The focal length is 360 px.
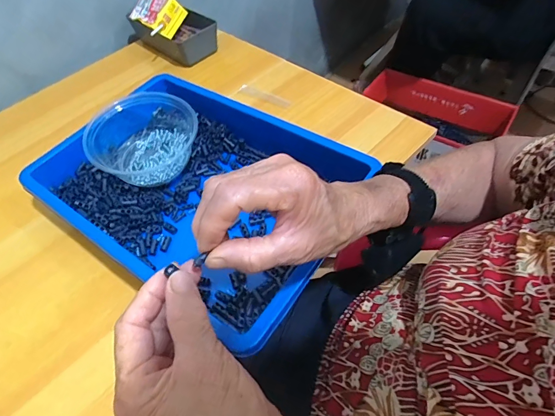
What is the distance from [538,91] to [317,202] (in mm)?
1372

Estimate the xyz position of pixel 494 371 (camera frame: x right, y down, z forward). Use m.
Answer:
(0.133, 0.101, 0.222)

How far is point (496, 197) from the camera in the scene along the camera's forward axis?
346 mm

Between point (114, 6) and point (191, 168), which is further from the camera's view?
point (114, 6)

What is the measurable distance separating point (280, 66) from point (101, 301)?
468 mm

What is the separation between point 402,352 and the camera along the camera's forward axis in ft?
0.921

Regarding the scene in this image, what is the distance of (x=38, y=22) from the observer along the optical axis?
2.051 feet

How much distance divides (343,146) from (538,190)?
0.190m

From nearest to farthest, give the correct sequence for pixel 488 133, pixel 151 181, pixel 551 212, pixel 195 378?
1. pixel 195 378
2. pixel 551 212
3. pixel 151 181
4. pixel 488 133

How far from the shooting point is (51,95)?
67.3cm

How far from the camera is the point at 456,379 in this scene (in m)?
0.225

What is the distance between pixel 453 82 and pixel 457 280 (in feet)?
3.999

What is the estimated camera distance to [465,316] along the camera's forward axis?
244 millimetres

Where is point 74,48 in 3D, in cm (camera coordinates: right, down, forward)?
(-38.4, -30.3, 68.4)

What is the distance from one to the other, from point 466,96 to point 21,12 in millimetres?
1002

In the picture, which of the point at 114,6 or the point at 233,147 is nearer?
the point at 233,147

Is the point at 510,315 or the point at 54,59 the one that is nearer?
the point at 510,315

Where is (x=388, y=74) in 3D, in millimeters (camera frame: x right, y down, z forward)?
(320, -384, 1038)

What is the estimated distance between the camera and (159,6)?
2.171 feet

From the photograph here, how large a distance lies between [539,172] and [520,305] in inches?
5.07

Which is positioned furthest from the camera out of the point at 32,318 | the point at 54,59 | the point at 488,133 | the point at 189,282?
the point at 488,133

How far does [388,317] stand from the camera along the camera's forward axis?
310 millimetres

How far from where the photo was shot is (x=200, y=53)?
0.663m
